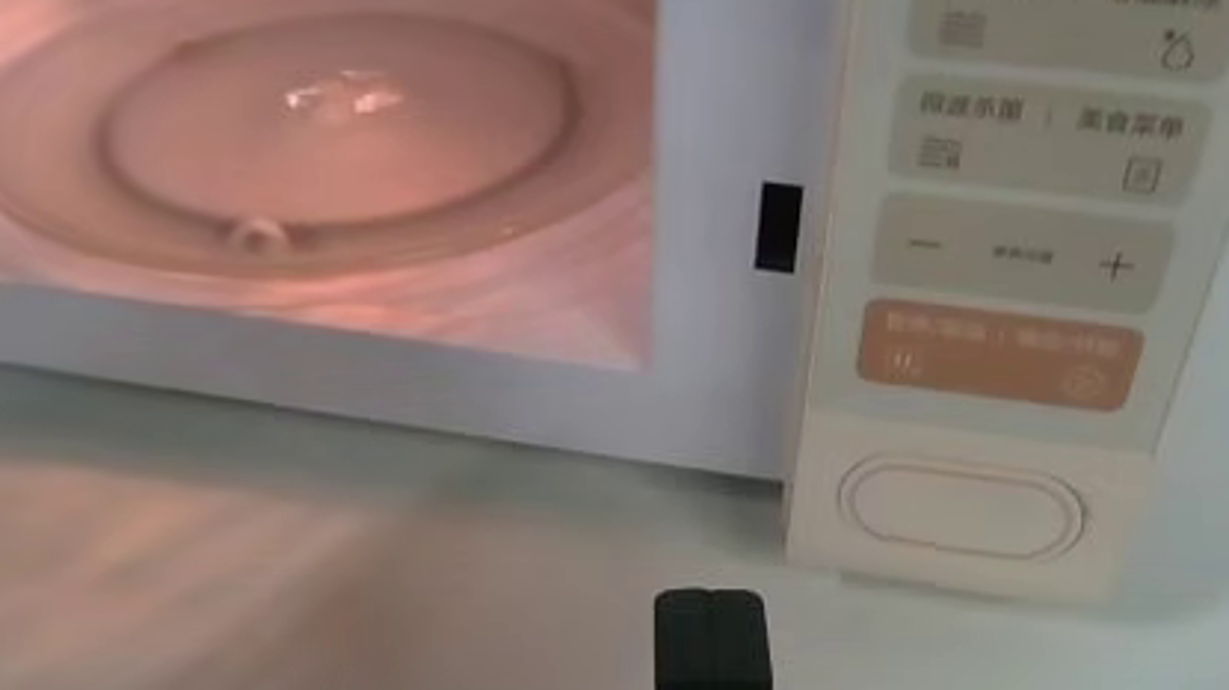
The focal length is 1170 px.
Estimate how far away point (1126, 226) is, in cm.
26.2
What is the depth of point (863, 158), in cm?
26.6
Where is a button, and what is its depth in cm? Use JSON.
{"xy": [963, 504], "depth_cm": 31.4}
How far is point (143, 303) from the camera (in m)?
0.349
